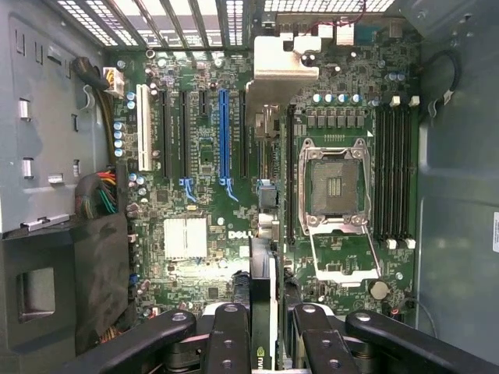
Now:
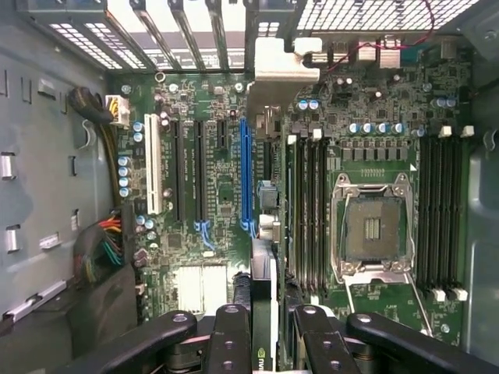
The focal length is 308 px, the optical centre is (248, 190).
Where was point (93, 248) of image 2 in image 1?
[91, 191]
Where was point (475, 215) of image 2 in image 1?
[424, 174]
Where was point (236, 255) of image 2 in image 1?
[216, 209]
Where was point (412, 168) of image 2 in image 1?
[369, 134]
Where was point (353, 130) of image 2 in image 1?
[316, 100]
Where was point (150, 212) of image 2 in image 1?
[140, 169]
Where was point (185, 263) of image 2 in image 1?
[171, 216]
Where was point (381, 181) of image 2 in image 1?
[342, 145]
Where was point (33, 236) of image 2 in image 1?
[43, 171]
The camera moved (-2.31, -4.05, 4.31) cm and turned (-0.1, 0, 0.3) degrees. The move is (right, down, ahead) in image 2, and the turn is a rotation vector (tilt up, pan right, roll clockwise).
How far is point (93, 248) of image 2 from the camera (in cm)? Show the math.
Match in image 1: (91, 191)
Lens distortion: small
With the camera's turn undone = (91, 191) rotated by (0.1, 0, -0.3) degrees = (91, 191)
Parallax in y = 191 - 248 = -57 px
Pixels from centre = 191 - 190 = 1 px
Depth = (focal length × move down - pixels from centre × move ahead) / parallax = (308 × (-4.05) - 1 × 4.31) / (-57) = (-1247.4 - 4.31) / (-57) = -1251.71 / (-57) = 22.0 cm
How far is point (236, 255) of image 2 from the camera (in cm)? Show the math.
Match in image 1: (216, 209)
Lens distortion: small
With the camera's turn undone = (216, 209) rotated by (0.1, 0, -0.3) degrees = (216, 209)
Parallax in y = 209 - 255 = -46 px
Pixels from centre = 209 - 190 = 19 px
Depth = (focal length × move down - pixels from centre × move ahead) / parallax = (308 × (-4.05) - 19 × 4.31) / (-46) = (-1247.4 - 81.89) / (-46) = -1329.29 / (-46) = 28.9 cm
